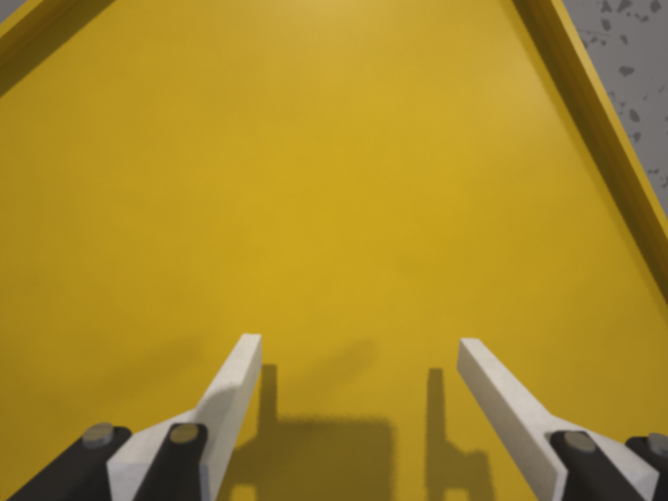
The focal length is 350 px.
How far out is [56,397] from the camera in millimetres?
143

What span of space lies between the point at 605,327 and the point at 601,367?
0.02 m

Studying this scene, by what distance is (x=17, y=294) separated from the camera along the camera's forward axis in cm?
13.2

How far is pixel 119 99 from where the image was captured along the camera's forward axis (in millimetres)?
117

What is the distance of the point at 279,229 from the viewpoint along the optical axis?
0.13m

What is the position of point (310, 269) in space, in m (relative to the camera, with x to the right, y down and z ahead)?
(-0.009, 0.007, 0.133)

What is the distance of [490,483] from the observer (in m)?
0.16

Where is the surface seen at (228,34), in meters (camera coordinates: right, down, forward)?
(-0.035, -0.071, 0.114)

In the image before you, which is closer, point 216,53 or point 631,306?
point 216,53

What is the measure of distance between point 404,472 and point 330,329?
0.245 feet

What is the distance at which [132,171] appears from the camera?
4.84 inches

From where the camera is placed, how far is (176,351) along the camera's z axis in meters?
0.14

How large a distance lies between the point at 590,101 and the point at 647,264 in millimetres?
67

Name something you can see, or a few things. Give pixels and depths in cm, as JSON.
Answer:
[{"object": "tray", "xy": [310, 232], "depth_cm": 13.0}]

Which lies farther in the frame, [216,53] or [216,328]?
[216,328]

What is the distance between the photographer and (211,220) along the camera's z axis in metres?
0.13

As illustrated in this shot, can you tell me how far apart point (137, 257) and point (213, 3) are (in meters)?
0.09
